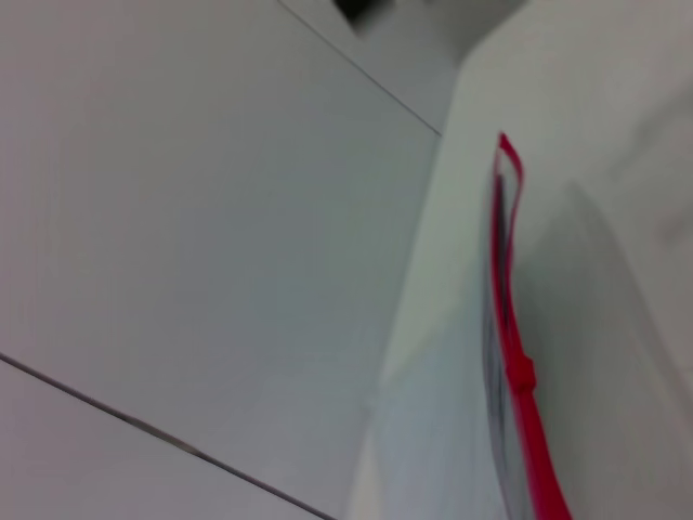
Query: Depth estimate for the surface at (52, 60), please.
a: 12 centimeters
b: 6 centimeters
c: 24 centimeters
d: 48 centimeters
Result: d
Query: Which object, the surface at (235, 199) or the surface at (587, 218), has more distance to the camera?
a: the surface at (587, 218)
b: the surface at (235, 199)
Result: b
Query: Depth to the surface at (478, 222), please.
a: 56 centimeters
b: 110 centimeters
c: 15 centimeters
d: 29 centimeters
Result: a
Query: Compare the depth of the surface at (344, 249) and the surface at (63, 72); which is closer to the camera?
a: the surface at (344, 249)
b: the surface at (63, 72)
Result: b
